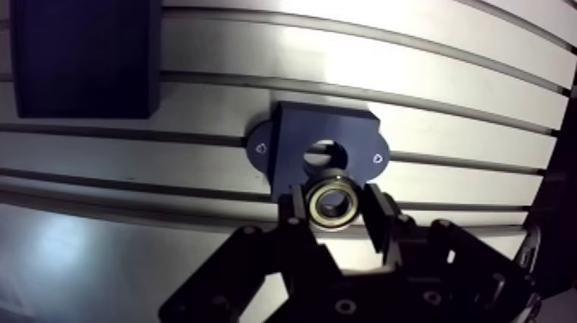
<question>Say whether the housing located at 319,159 is located less than 20 centimeters from the camera that shot this. Return a boolean.</question>
<answer>false</answer>
<question>Find the distance between the point at 495,112 and the housing located at 319,159. (in centimeters) Number only.</question>
<answer>18.0</answer>
<question>The point at 100,309 closer than 20 centimeters to the lens? Return a boolean.</question>
<answer>false</answer>
